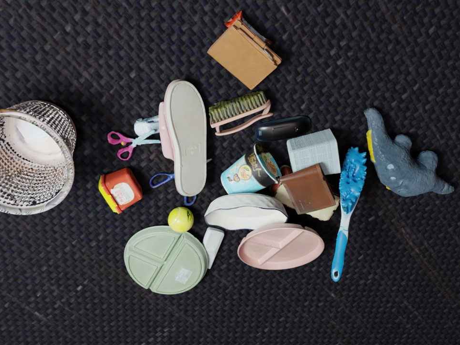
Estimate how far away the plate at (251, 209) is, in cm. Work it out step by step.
Opposite edges: (204, 213), (287, 213)
Physical size across the view: about 20.5 cm
Size in the image = 287 - 204 = 83 px
Focal length: about 440 px
Depth = focal length * physical size / size in the image = 440 * 20.5 / 83 = 108.7 cm
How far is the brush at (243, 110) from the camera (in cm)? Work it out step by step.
Opposite edges: (209, 122), (271, 104)
Physical size across the view: about 14.7 cm
Size in the image = sqrt((271 - 209)^2 + (122 - 104)^2) = 65 px
Depth = focal length * physical size / size in the image = 440 * 14.7 / 65 = 99.5 cm
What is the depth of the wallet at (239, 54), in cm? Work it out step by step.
Opposite edges: (221, 35), (268, 75)
Physical size across the view: about 13.5 cm
Size in the image = sqrt((268 - 221)^2 + (75 - 35)^2) = 62 px
Depth = focal length * physical size / size in the image = 440 * 13.5 / 62 = 95.8 cm
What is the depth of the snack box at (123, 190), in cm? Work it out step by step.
Opposite edges: (102, 175), (123, 210)
Physical size across the view: about 10.1 cm
Size in the image = sqrt((123 - 102)^2 + (210 - 175)^2) = 41 px
Depth = focal length * physical size / size in the image = 440 * 10.1 / 41 = 108.4 cm
